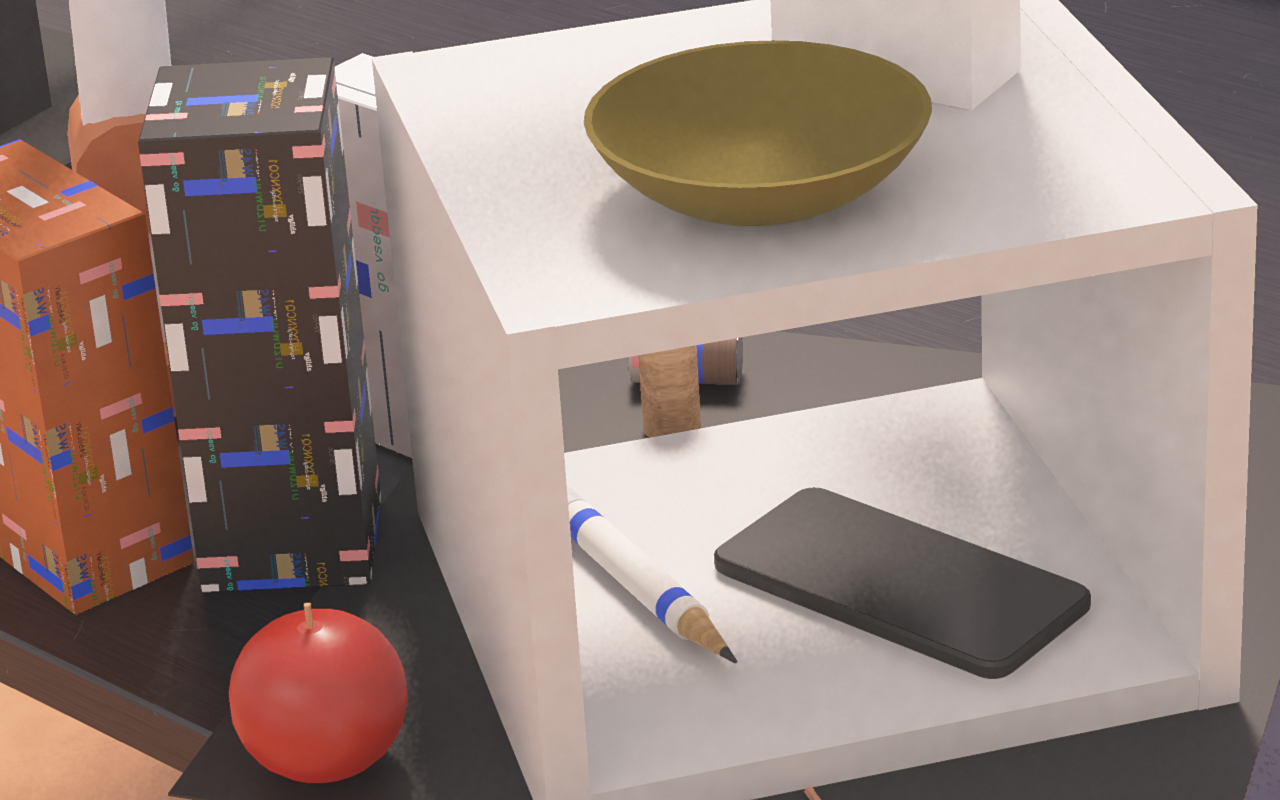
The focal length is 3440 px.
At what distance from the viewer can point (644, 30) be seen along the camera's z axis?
1401 millimetres

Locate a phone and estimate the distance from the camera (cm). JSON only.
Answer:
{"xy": [904, 582], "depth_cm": 138.0}

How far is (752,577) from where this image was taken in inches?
54.90

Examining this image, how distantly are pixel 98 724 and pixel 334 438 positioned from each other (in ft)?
0.499

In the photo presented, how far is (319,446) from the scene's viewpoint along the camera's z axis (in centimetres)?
141.5

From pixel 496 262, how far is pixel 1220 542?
29.9 centimetres

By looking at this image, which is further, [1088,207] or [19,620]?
[19,620]

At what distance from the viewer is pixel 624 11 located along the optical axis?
197.0cm

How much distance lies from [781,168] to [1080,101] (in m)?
0.129

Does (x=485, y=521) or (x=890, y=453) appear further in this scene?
(x=890, y=453)

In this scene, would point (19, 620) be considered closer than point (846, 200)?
No

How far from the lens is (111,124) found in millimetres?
1514

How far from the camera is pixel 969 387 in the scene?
1.532 m

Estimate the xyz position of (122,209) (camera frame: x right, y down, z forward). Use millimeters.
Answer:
(-210, -77, 1393)

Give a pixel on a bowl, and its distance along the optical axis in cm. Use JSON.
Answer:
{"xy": [758, 128], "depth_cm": 129.7}

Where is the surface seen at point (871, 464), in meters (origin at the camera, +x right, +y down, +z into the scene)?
(0.100, 0.028, 1.478)

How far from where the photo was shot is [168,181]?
1.355m

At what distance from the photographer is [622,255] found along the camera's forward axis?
1227 millimetres

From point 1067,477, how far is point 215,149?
0.382 meters
